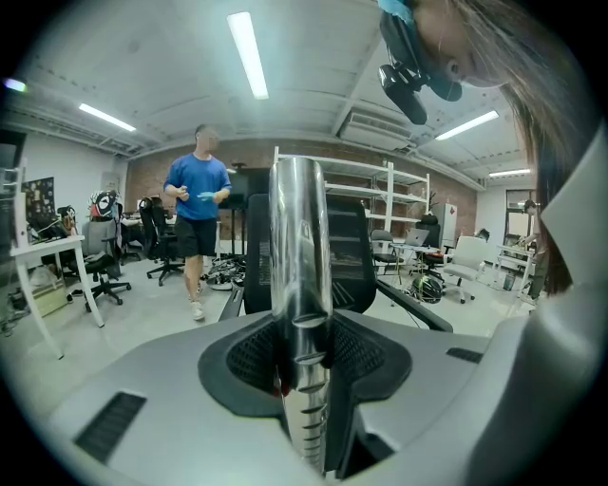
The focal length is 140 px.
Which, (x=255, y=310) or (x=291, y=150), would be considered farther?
(x=291, y=150)

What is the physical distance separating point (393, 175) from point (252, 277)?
3188 mm

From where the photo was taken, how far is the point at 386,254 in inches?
88.20

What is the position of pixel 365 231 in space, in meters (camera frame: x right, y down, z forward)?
(0.269, -0.043, 0.590)

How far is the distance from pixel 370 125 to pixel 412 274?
2953mm

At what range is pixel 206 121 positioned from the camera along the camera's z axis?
91.48 inches

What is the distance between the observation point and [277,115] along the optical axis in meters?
2.39

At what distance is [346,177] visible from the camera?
296.0cm

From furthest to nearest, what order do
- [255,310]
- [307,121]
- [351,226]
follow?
1. [307,121]
2. [351,226]
3. [255,310]

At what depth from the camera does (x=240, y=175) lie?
94.11 inches

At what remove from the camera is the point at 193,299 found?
119.4 cm

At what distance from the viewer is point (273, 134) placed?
8.802ft

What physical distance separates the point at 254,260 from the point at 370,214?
2.46 m

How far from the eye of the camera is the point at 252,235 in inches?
19.01

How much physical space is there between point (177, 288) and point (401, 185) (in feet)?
15.71

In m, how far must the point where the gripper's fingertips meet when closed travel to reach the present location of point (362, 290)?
0.50

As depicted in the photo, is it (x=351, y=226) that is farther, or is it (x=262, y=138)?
(x=262, y=138)

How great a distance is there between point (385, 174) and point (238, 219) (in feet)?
10.27

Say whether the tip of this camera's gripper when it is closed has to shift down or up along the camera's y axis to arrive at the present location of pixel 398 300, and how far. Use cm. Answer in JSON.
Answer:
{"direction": "down", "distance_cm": 15.2}

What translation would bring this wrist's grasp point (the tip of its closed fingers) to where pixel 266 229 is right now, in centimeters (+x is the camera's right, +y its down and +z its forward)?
(-13.5, -9.6, 39.4)

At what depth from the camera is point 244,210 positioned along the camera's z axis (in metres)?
2.60

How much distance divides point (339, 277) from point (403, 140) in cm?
350.6

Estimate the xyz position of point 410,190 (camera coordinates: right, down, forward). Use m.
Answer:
(2.743, -1.292, 3.051)

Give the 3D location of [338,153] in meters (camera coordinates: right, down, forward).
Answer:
(0.813, -1.976, 2.903)

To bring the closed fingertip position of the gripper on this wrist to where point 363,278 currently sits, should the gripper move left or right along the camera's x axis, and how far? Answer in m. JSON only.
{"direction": "right", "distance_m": 0.233}

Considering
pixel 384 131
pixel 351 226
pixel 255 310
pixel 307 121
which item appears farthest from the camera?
pixel 307 121
